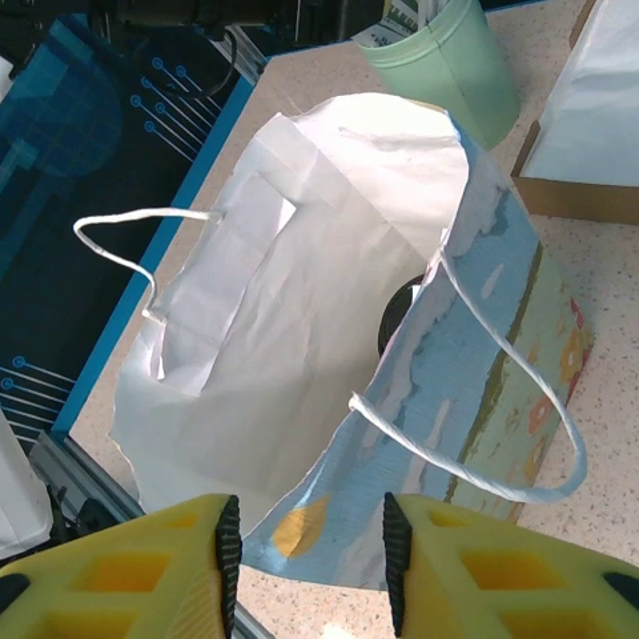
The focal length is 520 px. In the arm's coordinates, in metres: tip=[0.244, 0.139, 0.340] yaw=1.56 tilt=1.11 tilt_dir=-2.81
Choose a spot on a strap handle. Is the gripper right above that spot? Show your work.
Strap handle: pixel (533, 495)
Going straight down, the gripper lands at: (611, 602)
Offset right in the image ≈ 0.018 m (measured parallel to the ground, though from here the point appears left of the landing spot)
Offset up in the image ≈ 0.019 m
Image right, in the arm's axes = (cos(yaw), sin(yaw)) = (cos(1.56), sin(1.56)) = (0.011, 1.000)
Image up, in the arm's axes = (-sin(yaw), cos(yaw)) = (-1.000, 0.011)
Move = offset right · image right + offset up · image up = 0.018 · (0.011, 1.000) + 0.019 · (-1.000, 0.011) = (-0.019, 0.018) m
Goal = tip + move = (0.244, 0.139) + (-0.019, 0.018) = (0.225, 0.157) m
Distance to move = √((-0.019)² + 0.018²) = 0.026 m
Lined up (within 0.02 m)? 0.026 ≥ 0.02, so no
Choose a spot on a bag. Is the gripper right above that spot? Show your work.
Bag: pixel (341, 199)
Going straight down, the gripper lands at: (611, 602)
Offset right in the image ≈ -0.065 m
Offset up in the image ≈ 0.227 m
Image right, in the arm's axes = (cos(yaw), sin(yaw)) = (cos(1.56), sin(1.56)) = (0.011, 1.000)
Image up, in the arm's axes = (-sin(yaw), cos(yaw)) = (-1.000, 0.011)
Move = offset right · image right + offset up · image up = -0.065 · (0.011, 1.000) + 0.227 · (-1.000, 0.011) = (-0.228, -0.063) m
Goal = tip + move = (0.244, 0.139) + (-0.228, -0.063) = (0.016, 0.076) m
Distance to move = √((-0.228)² + (-0.063)²) = 0.237 m
Lined up (within 0.02 m)? 0.237 ≥ 0.02, so no
